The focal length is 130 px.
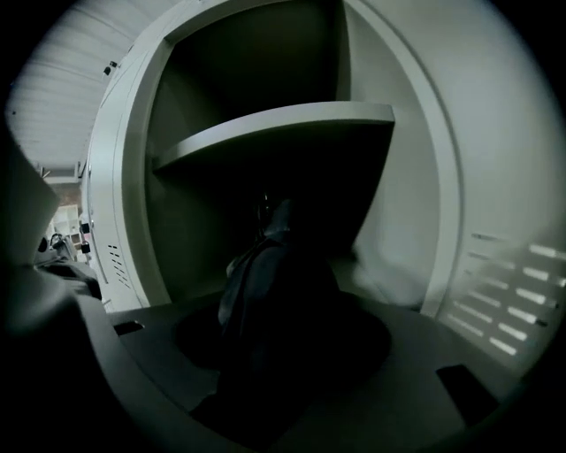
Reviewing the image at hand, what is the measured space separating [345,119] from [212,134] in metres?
0.12

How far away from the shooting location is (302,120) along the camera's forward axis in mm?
97

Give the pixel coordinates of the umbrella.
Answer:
[273,283]

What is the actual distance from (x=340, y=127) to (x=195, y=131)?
0.25 metres

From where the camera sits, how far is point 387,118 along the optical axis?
0.271 ft

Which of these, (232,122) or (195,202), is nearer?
(232,122)

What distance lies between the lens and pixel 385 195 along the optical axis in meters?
0.13

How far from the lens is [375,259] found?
16.4cm

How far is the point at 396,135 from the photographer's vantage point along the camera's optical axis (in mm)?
89

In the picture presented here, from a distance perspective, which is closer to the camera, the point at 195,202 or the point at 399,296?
the point at 399,296

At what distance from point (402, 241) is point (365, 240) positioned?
0.09 m

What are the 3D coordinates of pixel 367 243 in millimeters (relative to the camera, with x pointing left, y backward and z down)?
(-132, -189, 31)

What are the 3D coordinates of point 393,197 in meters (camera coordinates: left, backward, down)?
(-0.115, -0.115, -0.027)

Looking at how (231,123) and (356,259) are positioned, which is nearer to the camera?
(231,123)

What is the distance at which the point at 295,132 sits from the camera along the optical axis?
0.381ft

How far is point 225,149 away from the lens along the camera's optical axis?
13.5 cm

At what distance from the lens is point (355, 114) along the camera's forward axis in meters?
0.09

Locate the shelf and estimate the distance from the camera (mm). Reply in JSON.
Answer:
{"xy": [273, 125], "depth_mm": 101}

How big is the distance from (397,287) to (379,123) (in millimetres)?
169
